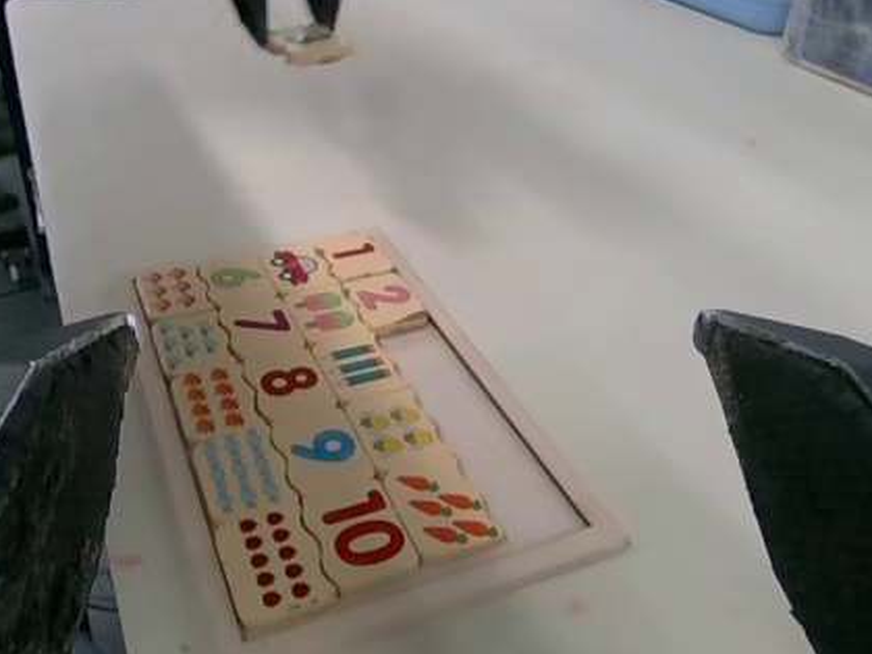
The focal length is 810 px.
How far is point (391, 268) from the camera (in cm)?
36.1
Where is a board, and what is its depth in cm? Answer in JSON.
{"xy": [366, 488], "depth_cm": 25.8}
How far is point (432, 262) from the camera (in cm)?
37.4
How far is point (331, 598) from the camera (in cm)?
22.7
